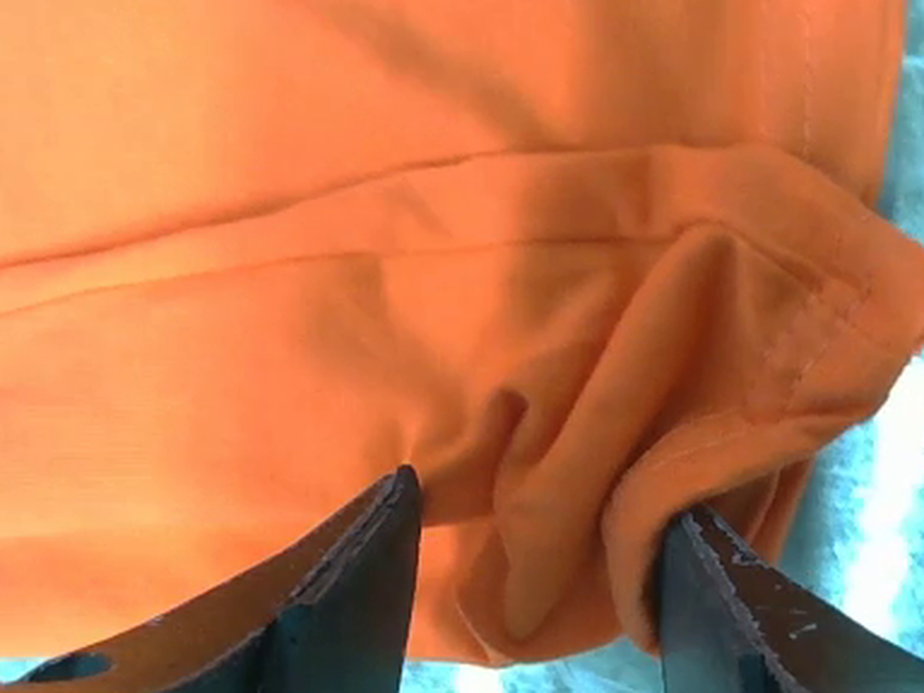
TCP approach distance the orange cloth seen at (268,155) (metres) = 0.05
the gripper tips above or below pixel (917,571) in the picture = above
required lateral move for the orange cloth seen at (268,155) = left
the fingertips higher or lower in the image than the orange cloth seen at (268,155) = lower
